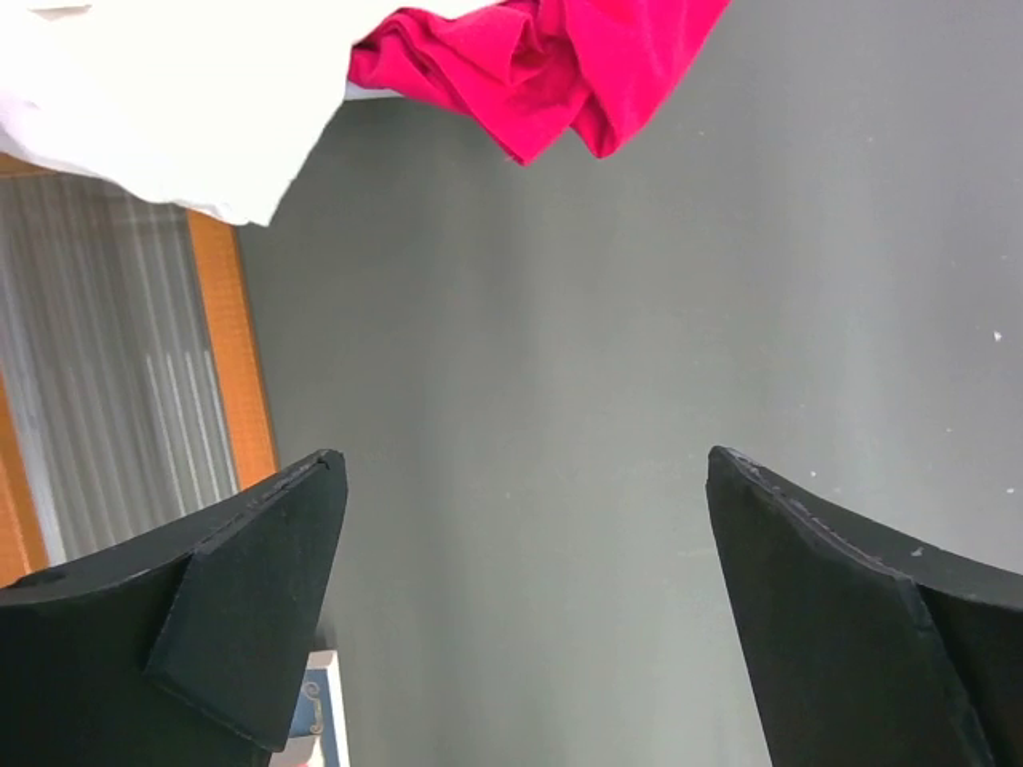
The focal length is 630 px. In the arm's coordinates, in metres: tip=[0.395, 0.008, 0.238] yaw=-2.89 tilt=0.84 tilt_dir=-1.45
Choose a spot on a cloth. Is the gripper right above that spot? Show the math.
Cloth: at (537, 67)
Where the gripper would land: (475, 403)
Error right in the image ~ 0.017 m
Error up in the image ~ 0.131 m
Image right, in the arm's axes = (cos(yaw), sin(yaw)) = (cos(-2.89), sin(-2.89)) = (-0.969, -0.249)
Image up, in the arm's axes = (-sin(yaw), cos(yaw)) = (0.249, -0.969)
Move = error right * image right + error up * image up = 0.017 * (-0.969, -0.249) + 0.131 * (0.249, -0.969) = (0.016, -0.131) m
Target = tip + move = (0.395, 0.008) + (0.016, -0.131) = (0.411, -0.123) m
Length of the move = sqrt(0.016**2 + (-0.131)**2) = 0.132 m
Lined up (within 0.02 m)? 0.132 >= 0.02, so no
